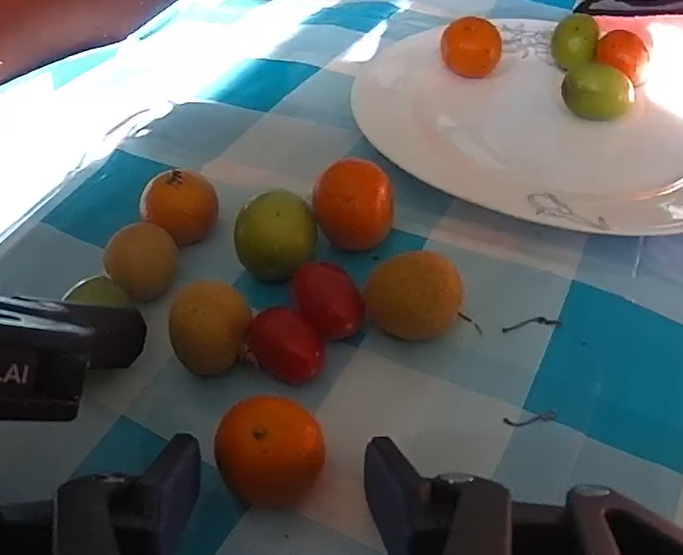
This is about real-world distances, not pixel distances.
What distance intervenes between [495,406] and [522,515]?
9.2cm

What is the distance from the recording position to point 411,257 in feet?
0.640

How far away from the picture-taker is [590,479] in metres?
0.161

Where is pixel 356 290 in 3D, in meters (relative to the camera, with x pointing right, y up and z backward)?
(0.005, -0.004, -0.199)

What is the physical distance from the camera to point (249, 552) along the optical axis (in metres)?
0.155

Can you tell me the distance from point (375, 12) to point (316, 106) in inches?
5.44

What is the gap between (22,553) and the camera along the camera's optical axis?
8.0 centimetres

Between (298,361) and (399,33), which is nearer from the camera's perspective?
(298,361)

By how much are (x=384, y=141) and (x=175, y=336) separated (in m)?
0.122

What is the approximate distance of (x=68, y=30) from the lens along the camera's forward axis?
38.5 cm

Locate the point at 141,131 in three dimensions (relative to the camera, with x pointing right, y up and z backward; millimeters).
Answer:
(-105, 78, -311)

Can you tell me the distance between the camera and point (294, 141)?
28.9cm

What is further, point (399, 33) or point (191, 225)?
point (399, 33)

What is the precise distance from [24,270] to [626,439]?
23.9cm

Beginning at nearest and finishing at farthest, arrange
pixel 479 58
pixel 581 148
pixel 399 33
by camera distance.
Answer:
pixel 581 148, pixel 479 58, pixel 399 33

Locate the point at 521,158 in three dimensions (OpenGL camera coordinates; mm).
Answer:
(78, 51, -259)

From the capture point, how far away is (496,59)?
0.304m

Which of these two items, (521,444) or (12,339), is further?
(521,444)

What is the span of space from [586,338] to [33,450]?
0.186 m

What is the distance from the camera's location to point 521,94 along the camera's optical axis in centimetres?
30.0

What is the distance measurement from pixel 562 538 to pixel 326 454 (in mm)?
99

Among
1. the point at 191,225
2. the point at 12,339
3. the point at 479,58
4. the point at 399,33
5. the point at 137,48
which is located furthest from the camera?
the point at 137,48

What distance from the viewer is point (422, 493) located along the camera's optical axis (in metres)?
0.098
